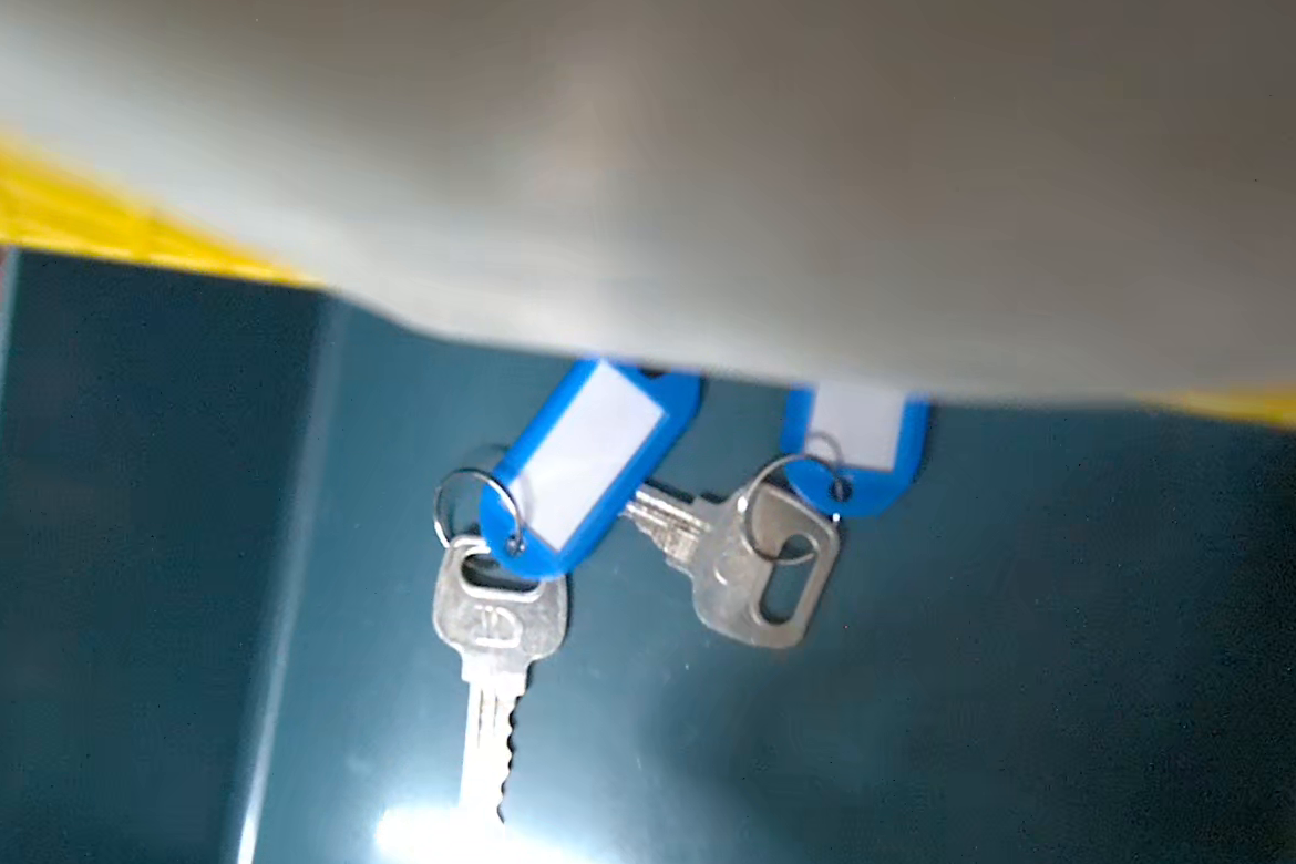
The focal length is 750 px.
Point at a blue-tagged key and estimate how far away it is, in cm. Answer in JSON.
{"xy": [614, 415], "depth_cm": 13.5}
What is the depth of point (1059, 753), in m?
0.120
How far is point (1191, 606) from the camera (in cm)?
11.6
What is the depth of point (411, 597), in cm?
14.6
